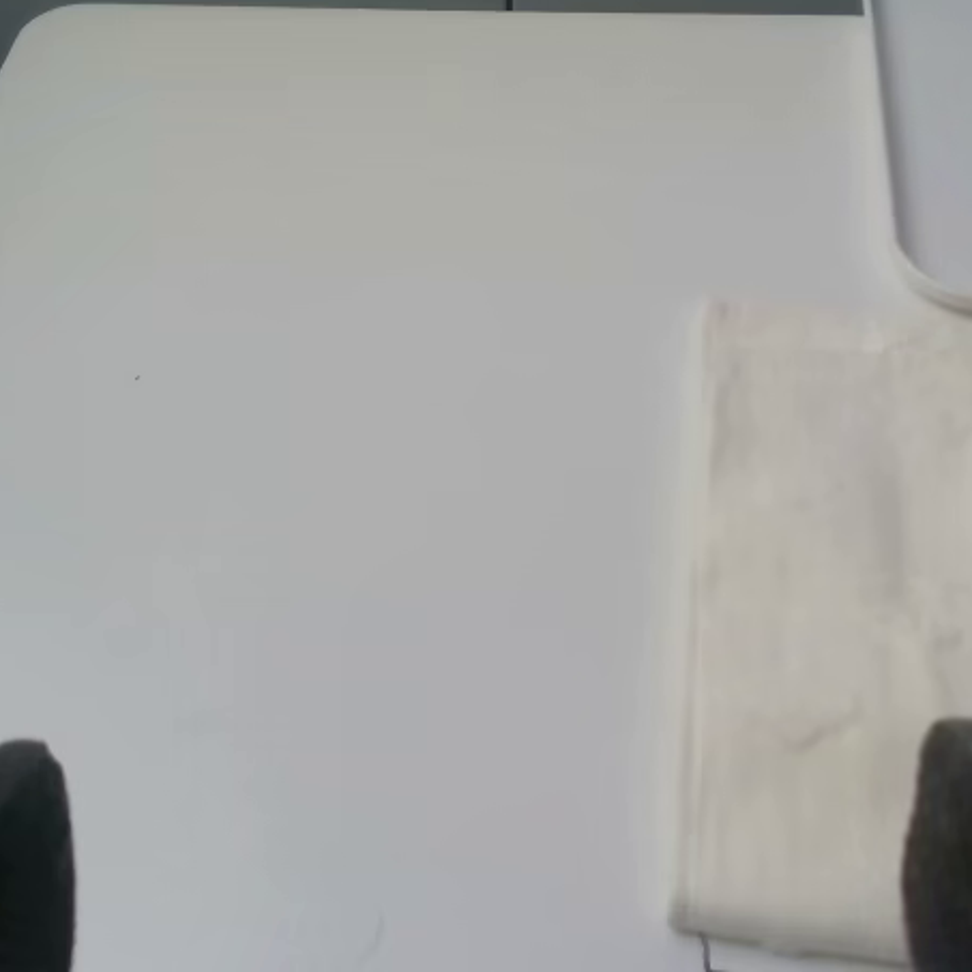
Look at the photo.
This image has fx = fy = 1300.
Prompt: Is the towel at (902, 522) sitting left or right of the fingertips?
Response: My answer: right.

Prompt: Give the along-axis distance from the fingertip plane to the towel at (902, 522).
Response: 32 cm along the approach axis.

